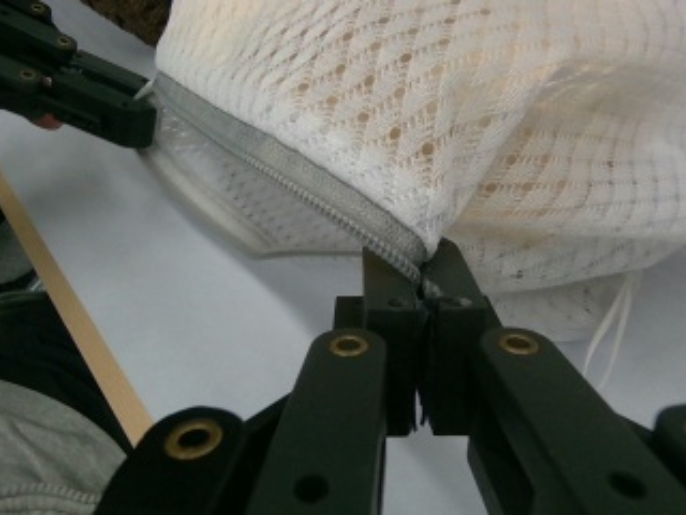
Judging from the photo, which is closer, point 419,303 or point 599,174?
point 419,303

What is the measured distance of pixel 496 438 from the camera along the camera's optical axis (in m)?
0.067

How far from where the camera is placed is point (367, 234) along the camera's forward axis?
94 millimetres

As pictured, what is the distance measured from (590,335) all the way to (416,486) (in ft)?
0.268

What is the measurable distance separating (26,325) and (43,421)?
0.086m

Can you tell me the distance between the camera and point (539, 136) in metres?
0.110

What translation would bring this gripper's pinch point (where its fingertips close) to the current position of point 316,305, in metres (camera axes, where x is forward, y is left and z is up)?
(0.098, 0.029, -0.015)

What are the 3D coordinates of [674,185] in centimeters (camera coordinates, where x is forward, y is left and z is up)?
(11.7, -8.8, 1.9)

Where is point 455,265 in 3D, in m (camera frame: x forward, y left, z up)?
(0.093, -0.023, -0.002)

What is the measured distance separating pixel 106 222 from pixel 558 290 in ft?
0.833

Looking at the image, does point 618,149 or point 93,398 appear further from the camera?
point 93,398

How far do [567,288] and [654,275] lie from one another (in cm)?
3.1

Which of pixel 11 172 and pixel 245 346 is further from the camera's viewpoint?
pixel 11 172

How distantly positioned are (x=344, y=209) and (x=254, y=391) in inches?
5.39

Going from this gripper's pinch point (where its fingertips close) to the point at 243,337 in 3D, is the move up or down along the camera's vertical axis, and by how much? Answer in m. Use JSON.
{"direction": "down", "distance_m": 0.031}

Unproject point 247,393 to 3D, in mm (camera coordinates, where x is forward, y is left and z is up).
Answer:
(207, 41, -59)

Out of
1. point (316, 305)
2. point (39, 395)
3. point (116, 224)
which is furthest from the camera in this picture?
point (39, 395)

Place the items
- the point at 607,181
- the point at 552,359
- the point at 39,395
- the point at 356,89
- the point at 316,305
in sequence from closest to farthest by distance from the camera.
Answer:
the point at 552,359
the point at 356,89
the point at 607,181
the point at 316,305
the point at 39,395

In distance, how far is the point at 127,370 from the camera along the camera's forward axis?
24.0 cm

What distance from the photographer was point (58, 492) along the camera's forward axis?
26.8cm

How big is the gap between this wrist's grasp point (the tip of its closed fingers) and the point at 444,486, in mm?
91

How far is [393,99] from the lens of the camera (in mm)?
93

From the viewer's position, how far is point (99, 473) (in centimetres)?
28.5

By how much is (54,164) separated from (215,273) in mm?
179

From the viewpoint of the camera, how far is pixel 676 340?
0.147 meters

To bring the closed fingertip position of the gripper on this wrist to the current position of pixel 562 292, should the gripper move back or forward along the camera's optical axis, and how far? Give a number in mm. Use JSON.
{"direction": "forward", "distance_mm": 51}

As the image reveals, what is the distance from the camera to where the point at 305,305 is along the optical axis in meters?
0.211
